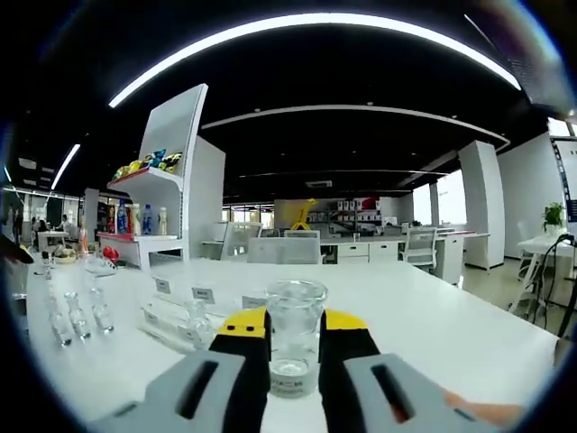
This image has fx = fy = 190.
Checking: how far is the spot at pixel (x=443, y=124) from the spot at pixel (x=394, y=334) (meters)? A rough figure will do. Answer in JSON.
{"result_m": 3.9}
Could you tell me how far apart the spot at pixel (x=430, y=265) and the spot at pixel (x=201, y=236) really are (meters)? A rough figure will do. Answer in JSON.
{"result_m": 3.5}
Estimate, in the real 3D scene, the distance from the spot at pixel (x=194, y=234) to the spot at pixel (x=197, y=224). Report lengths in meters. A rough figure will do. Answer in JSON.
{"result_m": 0.2}
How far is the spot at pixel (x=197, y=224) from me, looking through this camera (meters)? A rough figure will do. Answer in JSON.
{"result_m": 2.9}
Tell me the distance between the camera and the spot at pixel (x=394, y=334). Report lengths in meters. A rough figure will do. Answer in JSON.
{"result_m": 0.3}
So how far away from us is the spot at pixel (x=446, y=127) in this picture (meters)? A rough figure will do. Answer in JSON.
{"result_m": 2.5}
